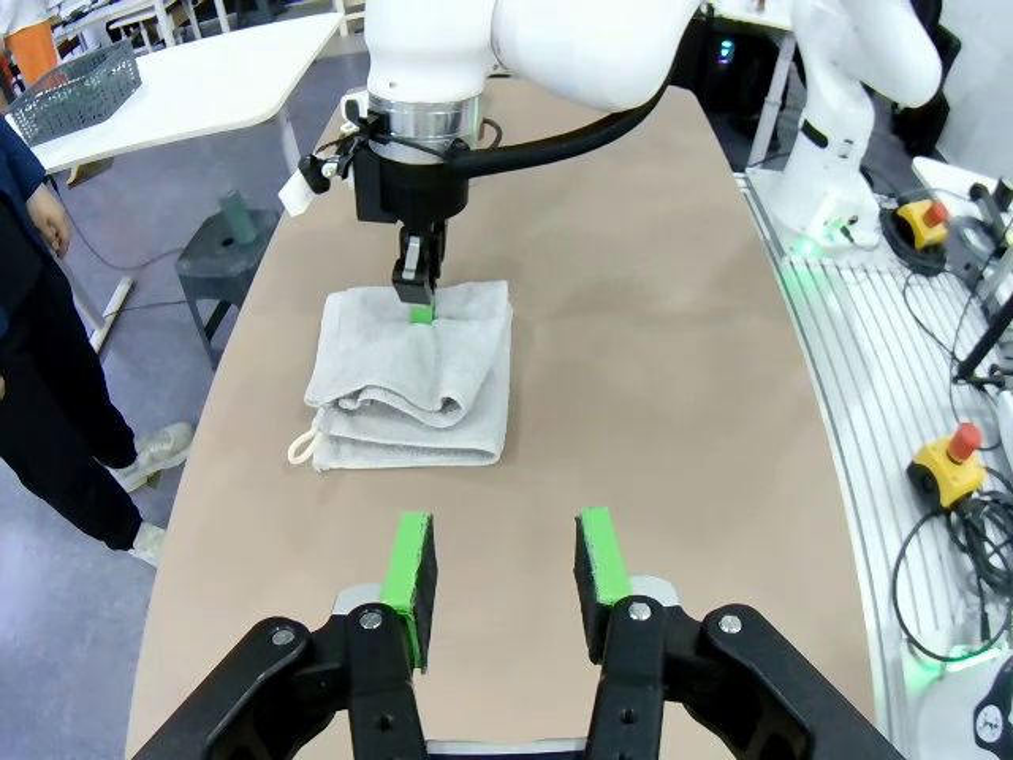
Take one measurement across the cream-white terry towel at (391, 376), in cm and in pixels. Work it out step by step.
True span: about 18.0 cm
Edges: (311, 380), (508, 372)
Apparent span = sqrt((508 - 311)^2 + (380 - 372)^2) = 197 px
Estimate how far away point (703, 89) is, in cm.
216.9
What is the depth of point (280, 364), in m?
0.54
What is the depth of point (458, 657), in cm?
38.5
